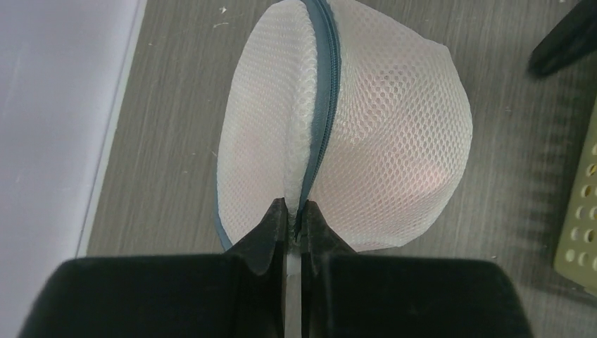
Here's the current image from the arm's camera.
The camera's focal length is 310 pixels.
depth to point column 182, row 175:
320 millimeters.
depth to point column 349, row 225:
180 millimeters.
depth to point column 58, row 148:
327 millimeters.
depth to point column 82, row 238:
349 millimeters.
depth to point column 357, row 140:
157 millimeters.
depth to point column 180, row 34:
340 millimeters.
